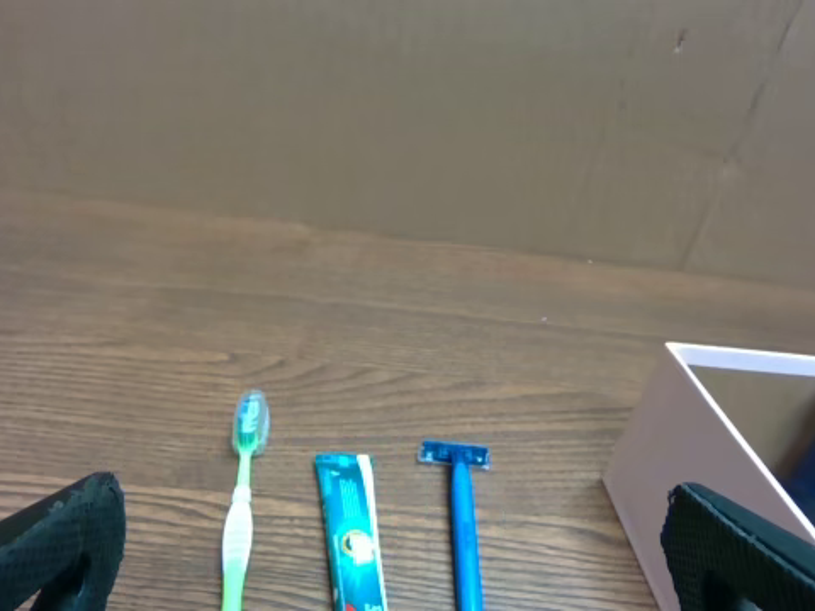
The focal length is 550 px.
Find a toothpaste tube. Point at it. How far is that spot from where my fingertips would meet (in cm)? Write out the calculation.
Where the fingertips would meet: at (394, 502), depth ≈ 9.5 cm
Toothpaste tube: at (347, 476), depth ≈ 30.1 cm
Forward = object depth - fingertip depth = 30.1 - 9.5 = 20.6 cm
Right of the fingertips ≈ -2.8 cm
Down from the fingertips ≈ 5.8 cm
Distance = sqrt(forward^2 + right^2 + down^2) = sqrt(20.6^2 + (-2.8)^2 + 5.8^2) = 21.6 cm
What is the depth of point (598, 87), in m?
0.538
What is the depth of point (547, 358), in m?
0.446
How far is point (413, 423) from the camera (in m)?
0.359
